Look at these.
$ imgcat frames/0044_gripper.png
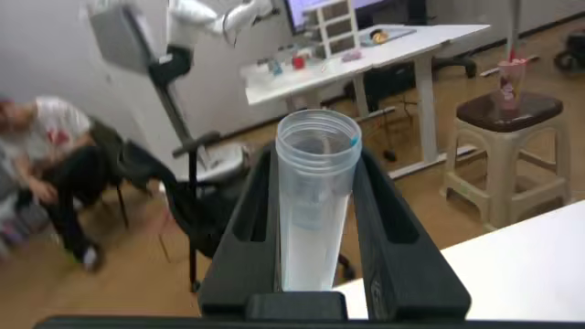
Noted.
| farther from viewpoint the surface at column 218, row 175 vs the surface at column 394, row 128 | the surface at column 394, row 128 |
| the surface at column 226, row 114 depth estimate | 3.07 meters |
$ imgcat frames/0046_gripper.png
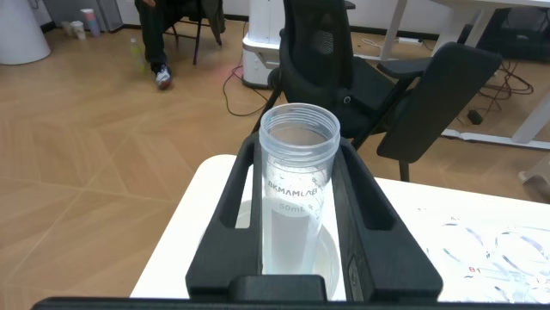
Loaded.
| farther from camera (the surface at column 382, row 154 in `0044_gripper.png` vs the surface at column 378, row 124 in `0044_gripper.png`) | the surface at column 378, row 124 in `0044_gripper.png` |
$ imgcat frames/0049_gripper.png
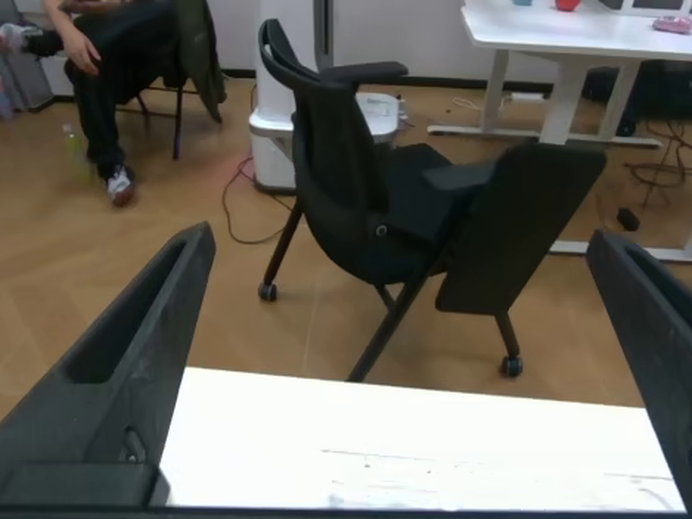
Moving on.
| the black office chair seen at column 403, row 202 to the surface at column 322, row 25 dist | 0.91 meters |
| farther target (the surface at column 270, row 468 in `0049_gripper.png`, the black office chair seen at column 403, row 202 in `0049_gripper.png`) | the black office chair seen at column 403, row 202 in `0049_gripper.png` |
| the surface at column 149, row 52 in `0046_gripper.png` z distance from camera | 1.74 meters |
